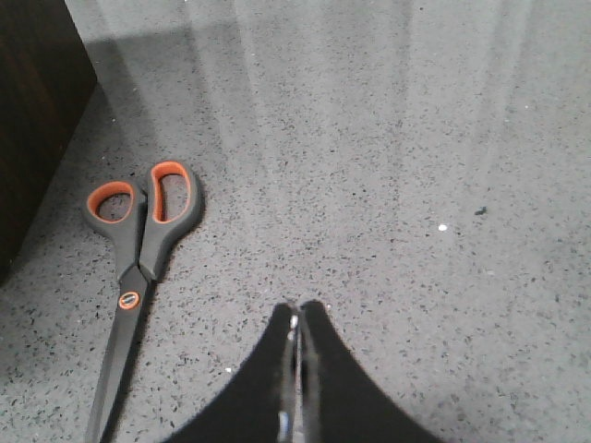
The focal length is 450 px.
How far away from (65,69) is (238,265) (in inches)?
9.58

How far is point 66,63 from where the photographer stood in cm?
37.9

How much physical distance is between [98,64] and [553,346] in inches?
18.74

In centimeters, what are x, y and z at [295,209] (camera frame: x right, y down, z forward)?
(-0.2, -0.1, 29.3)

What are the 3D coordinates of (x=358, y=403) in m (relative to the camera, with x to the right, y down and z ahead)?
(0.009, 0.030, 0.071)

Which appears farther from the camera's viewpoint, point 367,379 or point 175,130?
point 175,130

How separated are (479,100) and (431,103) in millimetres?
37

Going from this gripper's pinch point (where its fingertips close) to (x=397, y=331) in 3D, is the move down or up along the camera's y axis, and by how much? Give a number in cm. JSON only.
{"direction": "down", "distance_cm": 2.8}

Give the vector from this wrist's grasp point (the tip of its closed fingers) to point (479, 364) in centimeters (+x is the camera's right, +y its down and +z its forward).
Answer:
(8.2, 3.8, 9.2)

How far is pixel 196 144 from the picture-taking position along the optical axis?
0.357m

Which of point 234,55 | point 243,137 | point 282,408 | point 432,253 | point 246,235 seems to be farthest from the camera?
point 234,55

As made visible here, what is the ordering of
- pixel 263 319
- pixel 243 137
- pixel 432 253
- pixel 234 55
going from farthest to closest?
1. pixel 234 55
2. pixel 243 137
3. pixel 432 253
4. pixel 263 319

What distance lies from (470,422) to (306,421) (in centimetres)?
12.9

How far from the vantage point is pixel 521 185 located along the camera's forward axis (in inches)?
11.41

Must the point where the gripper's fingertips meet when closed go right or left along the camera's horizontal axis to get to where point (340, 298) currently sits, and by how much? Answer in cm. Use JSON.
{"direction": "right", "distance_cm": 2.1}

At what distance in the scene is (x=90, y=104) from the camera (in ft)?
1.365

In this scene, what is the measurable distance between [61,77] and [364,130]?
9.75 inches

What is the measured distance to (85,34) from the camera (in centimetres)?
54.2

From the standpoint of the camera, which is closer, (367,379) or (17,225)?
(367,379)

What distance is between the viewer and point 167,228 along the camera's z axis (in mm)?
277

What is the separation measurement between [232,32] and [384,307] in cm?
38.6

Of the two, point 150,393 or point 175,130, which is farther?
point 175,130

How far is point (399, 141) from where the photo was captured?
0.335 m

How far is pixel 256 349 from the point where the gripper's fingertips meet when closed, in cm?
3.0

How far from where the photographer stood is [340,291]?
0.804 feet

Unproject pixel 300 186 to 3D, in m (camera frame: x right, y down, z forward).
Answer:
(0.001, -0.017, 0.309)

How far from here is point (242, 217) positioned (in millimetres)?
293
